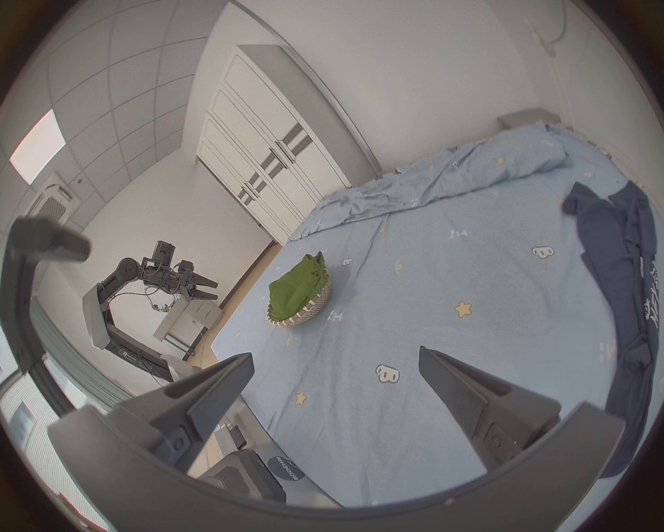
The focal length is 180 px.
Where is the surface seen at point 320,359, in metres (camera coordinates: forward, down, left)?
(0.439, 0.243, 0.027)

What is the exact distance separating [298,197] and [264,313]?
4.327 feet

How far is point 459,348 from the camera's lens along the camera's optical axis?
10.44 inches

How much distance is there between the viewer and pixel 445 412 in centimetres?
20.6

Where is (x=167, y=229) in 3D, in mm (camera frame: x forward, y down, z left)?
(2381, -644, 2829)

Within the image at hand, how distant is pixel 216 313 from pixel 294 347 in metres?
3.002

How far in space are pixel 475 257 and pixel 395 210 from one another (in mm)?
436

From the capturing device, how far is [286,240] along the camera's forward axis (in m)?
2.515

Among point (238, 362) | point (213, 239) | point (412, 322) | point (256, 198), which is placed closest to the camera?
point (238, 362)

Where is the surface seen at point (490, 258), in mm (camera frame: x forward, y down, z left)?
(329, -18, -370)

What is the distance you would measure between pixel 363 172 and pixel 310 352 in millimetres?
1571

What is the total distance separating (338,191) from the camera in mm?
1449

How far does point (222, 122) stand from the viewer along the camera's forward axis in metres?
1.309

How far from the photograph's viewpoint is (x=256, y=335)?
72.4 cm

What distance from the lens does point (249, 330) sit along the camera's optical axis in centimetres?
78.7

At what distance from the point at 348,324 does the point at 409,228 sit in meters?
0.395

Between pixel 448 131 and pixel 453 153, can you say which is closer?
pixel 453 153

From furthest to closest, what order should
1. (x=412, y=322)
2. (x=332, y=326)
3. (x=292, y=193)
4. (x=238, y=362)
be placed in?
(x=292, y=193) → (x=332, y=326) → (x=412, y=322) → (x=238, y=362)

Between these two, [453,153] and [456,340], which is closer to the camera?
[456,340]

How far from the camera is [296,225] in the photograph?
213.1 centimetres

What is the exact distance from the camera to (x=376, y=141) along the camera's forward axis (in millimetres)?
1447

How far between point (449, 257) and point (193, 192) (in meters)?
3.926

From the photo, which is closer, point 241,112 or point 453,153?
point 453,153
